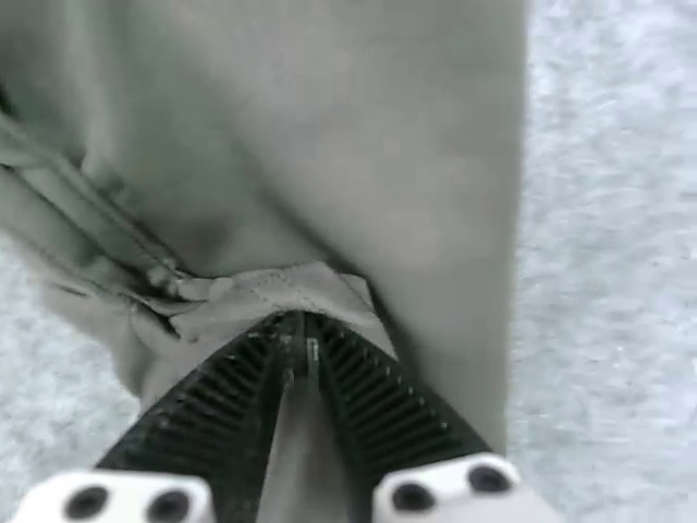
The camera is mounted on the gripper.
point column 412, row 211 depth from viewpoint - 12.6 cm
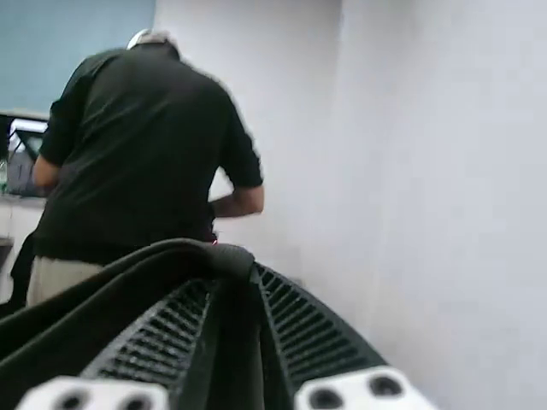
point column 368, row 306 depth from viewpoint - 112.5 cm
